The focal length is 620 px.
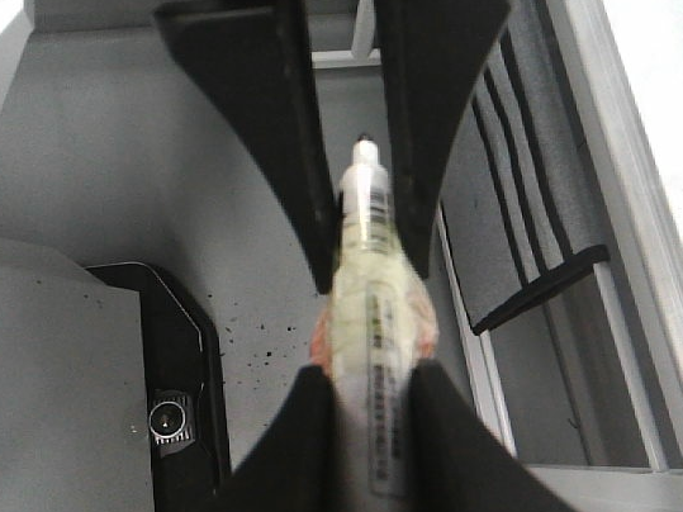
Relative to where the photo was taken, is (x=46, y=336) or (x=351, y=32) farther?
(x=351, y=32)

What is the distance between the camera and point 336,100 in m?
1.253

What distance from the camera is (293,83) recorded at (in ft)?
0.355

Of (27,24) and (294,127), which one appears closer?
(294,127)

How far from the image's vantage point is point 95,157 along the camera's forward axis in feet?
3.913

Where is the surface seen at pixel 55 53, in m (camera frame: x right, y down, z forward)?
(-0.563, -0.399, 1.257)

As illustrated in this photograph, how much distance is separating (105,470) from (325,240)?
2.227ft

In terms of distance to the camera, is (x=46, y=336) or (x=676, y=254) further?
(x=46, y=336)

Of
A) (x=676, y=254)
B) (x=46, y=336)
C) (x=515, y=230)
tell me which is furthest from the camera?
(x=46, y=336)

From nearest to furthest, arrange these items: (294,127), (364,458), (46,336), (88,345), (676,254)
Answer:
(364,458) → (294,127) → (676,254) → (46,336) → (88,345)

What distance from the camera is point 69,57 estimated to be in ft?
4.123

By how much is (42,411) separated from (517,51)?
1.794 feet

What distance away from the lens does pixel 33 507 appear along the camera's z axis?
0.584 m

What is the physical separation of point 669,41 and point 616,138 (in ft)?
0.172

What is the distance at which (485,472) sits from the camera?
77 millimetres

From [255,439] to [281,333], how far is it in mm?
179

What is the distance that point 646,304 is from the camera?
1.030ft

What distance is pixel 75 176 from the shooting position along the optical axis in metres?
1.178

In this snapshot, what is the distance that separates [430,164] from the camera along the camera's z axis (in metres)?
0.122

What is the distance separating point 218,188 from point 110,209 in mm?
195

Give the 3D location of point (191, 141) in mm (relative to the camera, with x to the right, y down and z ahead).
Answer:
(-288, -222, 1216)

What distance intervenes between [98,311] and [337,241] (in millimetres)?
711

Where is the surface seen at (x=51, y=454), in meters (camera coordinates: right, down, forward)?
(-0.279, 0.191, 0.624)
